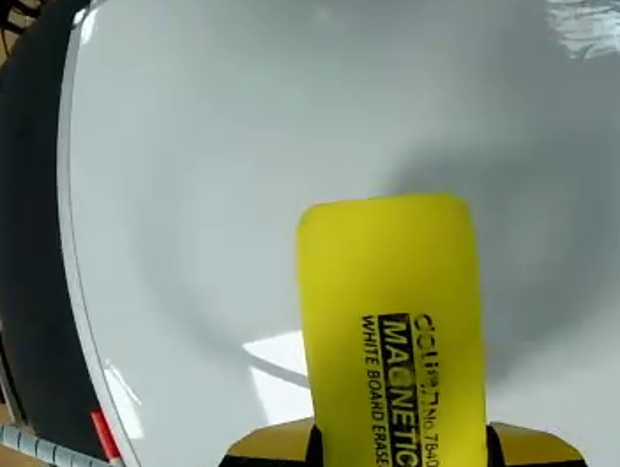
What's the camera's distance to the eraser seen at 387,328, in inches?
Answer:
Roughly 3.6 inches.
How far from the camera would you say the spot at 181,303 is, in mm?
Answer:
Depth: 199 millimeters.
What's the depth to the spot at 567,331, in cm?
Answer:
14.1 centimeters, roughly.
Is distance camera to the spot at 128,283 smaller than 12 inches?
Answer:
yes
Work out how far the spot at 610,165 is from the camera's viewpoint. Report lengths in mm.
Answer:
Roughly 138 millimeters.
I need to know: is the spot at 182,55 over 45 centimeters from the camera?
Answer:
no
